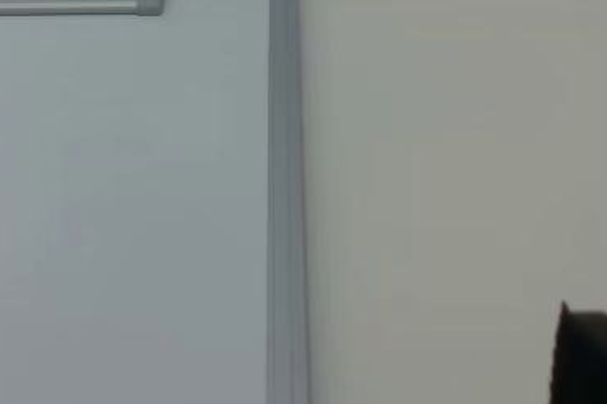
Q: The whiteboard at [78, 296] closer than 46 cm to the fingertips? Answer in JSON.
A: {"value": true}
